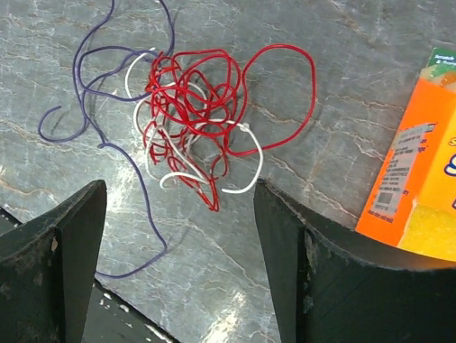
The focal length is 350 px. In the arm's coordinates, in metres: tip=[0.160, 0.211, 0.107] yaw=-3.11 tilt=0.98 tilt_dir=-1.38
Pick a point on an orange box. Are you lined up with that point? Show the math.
Orange box: pixel (418, 209)
Where the gripper would land if it went straight down: (210, 183)
Error right in the image ≈ 0.103 m
Error up in the image ≈ -0.010 m
Image right, in the arm's axes = (cos(yaw), sin(yaw)) = (cos(-3.11), sin(-3.11)) = (-1.000, -0.032)
Image up, in the arm's axes = (-sin(yaw), cos(yaw)) = (0.032, -1.000)
Move = error right * image right + error up * image up = 0.103 * (-1.000, -0.032) + (-0.010) * (0.032, -1.000) = (-0.103, 0.007) m
New position = tip + move = (0.160, 0.211) + (-0.103, 0.007) = (0.057, 0.218) m
Distance to move = sqrt((-0.103)^2 + 0.007^2) = 0.103 m
Lined up (within 0.02 m)? 0.103 >= 0.02, so no
